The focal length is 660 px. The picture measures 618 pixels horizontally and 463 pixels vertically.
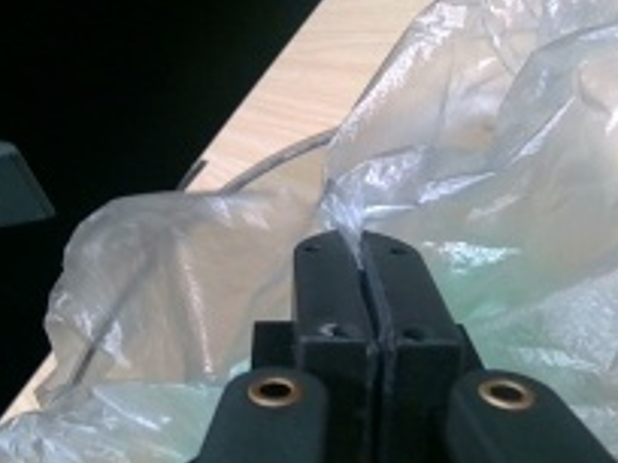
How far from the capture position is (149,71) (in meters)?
1.089

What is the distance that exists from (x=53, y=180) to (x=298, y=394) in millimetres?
1046

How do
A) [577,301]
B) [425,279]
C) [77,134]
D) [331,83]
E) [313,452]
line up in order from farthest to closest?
[77,134] > [331,83] > [577,301] > [425,279] > [313,452]

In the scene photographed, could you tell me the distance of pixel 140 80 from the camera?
1.083m

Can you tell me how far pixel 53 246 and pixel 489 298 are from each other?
0.914 m

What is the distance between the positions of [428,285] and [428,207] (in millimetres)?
71

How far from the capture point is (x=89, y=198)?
3.527ft

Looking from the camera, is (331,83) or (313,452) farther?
(331,83)

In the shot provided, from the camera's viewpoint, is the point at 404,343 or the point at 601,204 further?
the point at 601,204

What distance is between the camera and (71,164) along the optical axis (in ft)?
3.422

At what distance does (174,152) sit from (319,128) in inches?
29.07

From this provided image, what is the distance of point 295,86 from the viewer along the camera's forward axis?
1.677 ft

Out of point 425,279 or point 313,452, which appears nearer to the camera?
point 313,452

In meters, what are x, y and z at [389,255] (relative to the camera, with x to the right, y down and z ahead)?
(0.013, 0.004, 0.105)

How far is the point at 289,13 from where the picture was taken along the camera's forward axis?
1.235 metres

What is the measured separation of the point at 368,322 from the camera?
0.084m

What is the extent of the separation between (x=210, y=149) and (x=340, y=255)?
42.8 centimetres

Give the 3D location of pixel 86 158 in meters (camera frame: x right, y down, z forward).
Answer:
(-0.363, -0.118, 1.057)

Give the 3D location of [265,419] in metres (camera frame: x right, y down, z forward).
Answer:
(-0.005, 0.019, 0.066)

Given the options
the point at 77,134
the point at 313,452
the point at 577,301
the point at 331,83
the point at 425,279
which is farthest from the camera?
the point at 77,134

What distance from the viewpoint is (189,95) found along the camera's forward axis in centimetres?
114.9

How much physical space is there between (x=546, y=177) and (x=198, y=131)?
1.059 metres

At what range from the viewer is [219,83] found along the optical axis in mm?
1181
